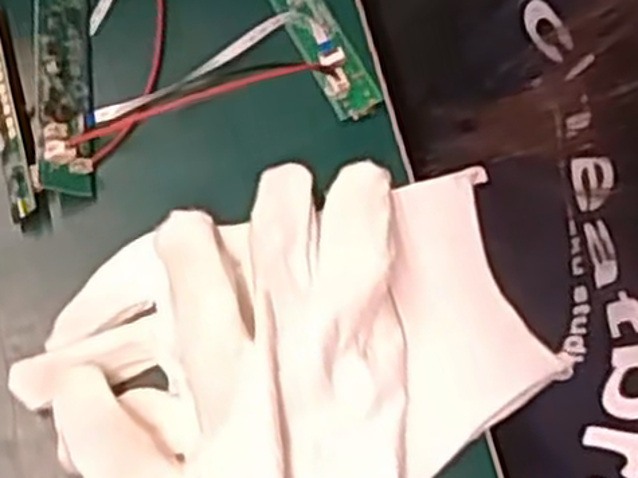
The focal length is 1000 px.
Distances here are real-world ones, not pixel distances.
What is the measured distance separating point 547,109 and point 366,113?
9.9cm

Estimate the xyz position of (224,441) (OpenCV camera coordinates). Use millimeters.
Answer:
(-30, 63, 315)

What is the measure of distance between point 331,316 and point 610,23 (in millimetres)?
123

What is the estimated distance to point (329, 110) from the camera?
0.36 metres

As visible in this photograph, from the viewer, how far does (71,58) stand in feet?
1.16

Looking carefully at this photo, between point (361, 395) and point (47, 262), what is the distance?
11.7 centimetres

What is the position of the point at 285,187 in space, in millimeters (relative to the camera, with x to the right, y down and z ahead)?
(-12, -18, 339)

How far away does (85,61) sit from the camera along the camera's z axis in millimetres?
358

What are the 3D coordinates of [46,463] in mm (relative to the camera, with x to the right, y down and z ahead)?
(-89, 74, 326)

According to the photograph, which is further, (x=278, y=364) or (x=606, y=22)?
(x=278, y=364)

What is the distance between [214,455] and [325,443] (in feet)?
0.12

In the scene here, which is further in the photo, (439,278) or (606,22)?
(439,278)

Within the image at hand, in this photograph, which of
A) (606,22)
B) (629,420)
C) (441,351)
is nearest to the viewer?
(606,22)

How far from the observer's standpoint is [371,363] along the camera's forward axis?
1.084 ft

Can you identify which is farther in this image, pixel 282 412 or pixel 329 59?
pixel 329 59

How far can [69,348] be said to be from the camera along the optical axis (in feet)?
1.06

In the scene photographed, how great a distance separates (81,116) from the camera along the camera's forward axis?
0.35m

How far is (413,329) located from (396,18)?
0.25m

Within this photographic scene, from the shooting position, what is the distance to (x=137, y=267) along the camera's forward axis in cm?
33.8

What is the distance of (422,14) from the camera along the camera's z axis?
53.9 cm

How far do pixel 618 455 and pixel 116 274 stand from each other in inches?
6.51

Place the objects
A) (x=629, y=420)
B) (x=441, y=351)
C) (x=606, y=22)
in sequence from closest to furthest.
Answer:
(x=606, y=22), (x=629, y=420), (x=441, y=351)

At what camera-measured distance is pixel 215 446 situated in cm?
31.5
